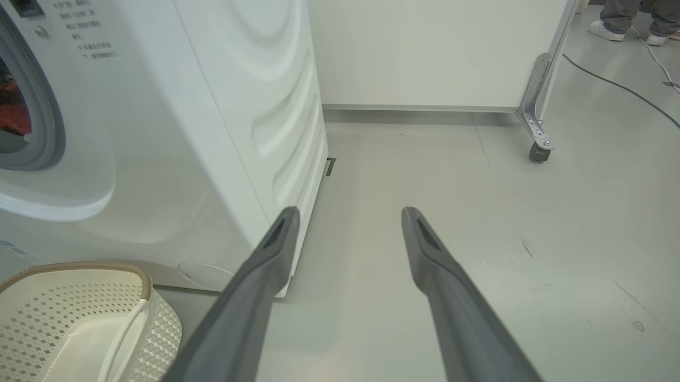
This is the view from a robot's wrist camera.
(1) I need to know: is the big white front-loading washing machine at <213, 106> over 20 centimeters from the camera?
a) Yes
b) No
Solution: a
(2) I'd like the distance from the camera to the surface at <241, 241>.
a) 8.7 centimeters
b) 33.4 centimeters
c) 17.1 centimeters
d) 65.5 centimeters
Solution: b
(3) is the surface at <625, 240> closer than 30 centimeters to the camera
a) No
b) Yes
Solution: a
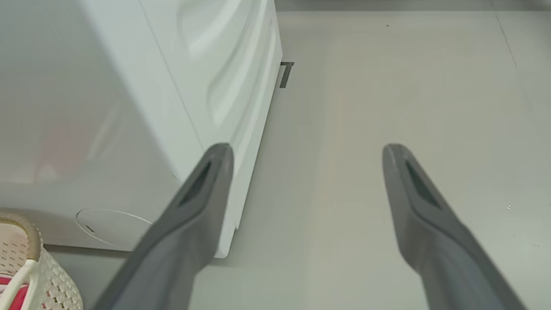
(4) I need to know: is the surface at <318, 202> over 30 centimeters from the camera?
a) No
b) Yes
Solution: b
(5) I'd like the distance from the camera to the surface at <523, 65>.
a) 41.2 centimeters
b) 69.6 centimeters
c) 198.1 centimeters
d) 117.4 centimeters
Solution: b
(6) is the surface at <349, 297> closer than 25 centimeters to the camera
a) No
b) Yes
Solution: a
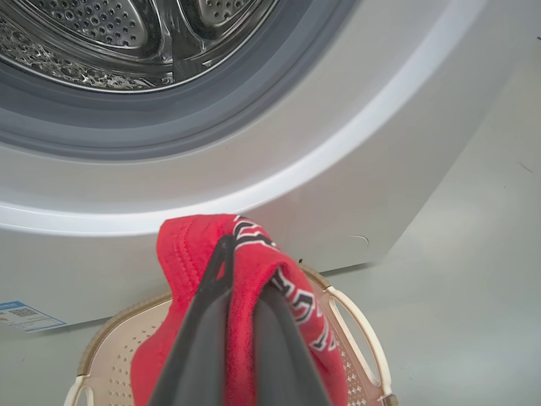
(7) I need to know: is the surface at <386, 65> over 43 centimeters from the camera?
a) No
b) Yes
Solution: a
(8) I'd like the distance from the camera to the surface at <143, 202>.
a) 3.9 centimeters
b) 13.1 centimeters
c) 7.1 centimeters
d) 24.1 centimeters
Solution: d
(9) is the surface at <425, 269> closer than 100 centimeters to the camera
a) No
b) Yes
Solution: b
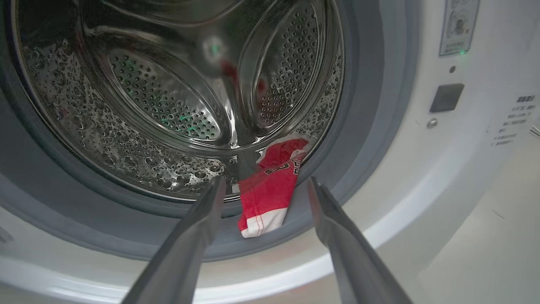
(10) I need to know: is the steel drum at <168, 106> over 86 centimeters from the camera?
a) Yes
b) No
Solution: b
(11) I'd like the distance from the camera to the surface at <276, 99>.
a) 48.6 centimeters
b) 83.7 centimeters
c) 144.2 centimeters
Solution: a
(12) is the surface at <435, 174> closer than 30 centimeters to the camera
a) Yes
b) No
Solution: a
